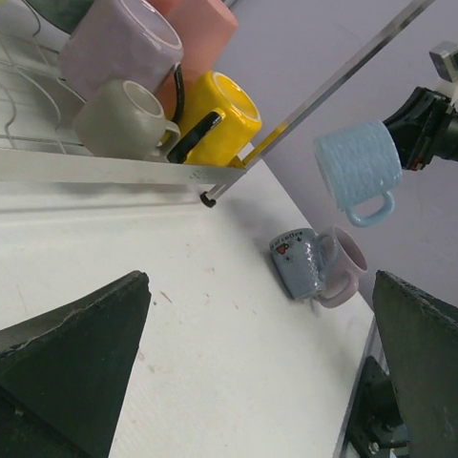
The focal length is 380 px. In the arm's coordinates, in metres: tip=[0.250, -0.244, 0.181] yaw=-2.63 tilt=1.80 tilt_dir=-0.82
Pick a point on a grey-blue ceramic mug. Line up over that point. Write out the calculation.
Grey-blue ceramic mug: at (302, 267)
Going straight down, the gripper lands at: (55, 434)
Gap right in the image ~ 0.185 m
Gap up in the image ~ 0.289 m
Image right, in the arm's axes = (cos(yaw), sin(yaw)) = (cos(-2.63), sin(-2.63)) = (-0.872, -0.490)
Image up, in the arm's axes = (-sin(yaw), cos(yaw)) = (0.490, -0.872)
Move = gap right * image right + gap up * image up = 0.185 * (-0.872, -0.490) + 0.289 * (0.490, -0.872) = (-0.020, -0.343) m
Goal = tip + move = (0.250, -0.244) + (-0.020, -0.343) = (0.230, -0.587) m
Length of the move = sqrt((-0.020)**2 + (-0.343)**2) = 0.344 m
Lined up before the move (within 0.02 m)? 0.344 >= 0.02, so no
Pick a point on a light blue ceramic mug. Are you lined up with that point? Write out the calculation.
Light blue ceramic mug: at (358, 156)
Going straight down, the gripper lands at: (55, 434)
Gap right in the image ~ 0.117 m
Gap up in the image ~ 0.305 m
Image right, in the arm's axes = (cos(yaw), sin(yaw)) = (cos(-2.63), sin(-2.63)) = (-0.872, -0.490)
Image up, in the arm's axes = (-sin(yaw), cos(yaw)) = (0.490, -0.872)
Move = gap right * image right + gap up * image up = 0.117 * (-0.872, -0.490) + 0.305 * (0.490, -0.872) = (0.047, -0.323) m
Goal = tip + move = (0.250, -0.244) + (0.047, -0.323) = (0.297, -0.567) m
Length of the move = sqrt(0.047**2 + (-0.323)**2) = 0.326 m
Lined up (within 0.02 m)? 0.326 >= 0.02, so no
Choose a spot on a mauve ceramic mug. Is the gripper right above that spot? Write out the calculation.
Mauve ceramic mug: at (349, 267)
Going straight down, the gripper lands at: (55, 434)
Gap right in the image ~ 0.249 m
Gap up in the image ~ 0.319 m
Image right, in the arm's axes = (cos(yaw), sin(yaw)) = (cos(-2.63), sin(-2.63)) = (-0.872, -0.490)
Image up, in the arm's axes = (-sin(yaw), cos(yaw)) = (0.490, -0.872)
Move = gap right * image right + gap up * image up = 0.249 * (-0.872, -0.490) + 0.319 * (0.490, -0.872) = (-0.061, -0.400) m
Goal = tip + move = (0.250, -0.244) + (-0.061, -0.400) = (0.189, -0.644) m
Length of the move = sqrt((-0.061)**2 + (-0.400)**2) = 0.405 m
Lined up (within 0.02 m)? 0.405 >= 0.02, so no
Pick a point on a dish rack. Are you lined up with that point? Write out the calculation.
Dish rack: at (16, 107)
Going straight down, the gripper lands at: (55, 434)
Gap right in the image ~ -0.169 m
Gap up in the image ~ 0.223 m
Image right, in the arm's axes = (cos(yaw), sin(yaw)) = (cos(-2.63), sin(-2.63)) = (-0.872, -0.490)
Image up, in the arm's axes = (-sin(yaw), cos(yaw)) = (0.490, -0.872)
Move = gap right * image right + gap up * image up = -0.169 * (-0.872, -0.490) + 0.223 * (0.490, -0.872) = (0.257, -0.112) m
Goal = tip + move = (0.250, -0.244) + (0.257, -0.112) = (0.507, -0.356) m
Length of the move = sqrt(0.257**2 + (-0.112)**2) = 0.280 m
Lined up (within 0.02 m)? 0.280 >= 0.02, so no
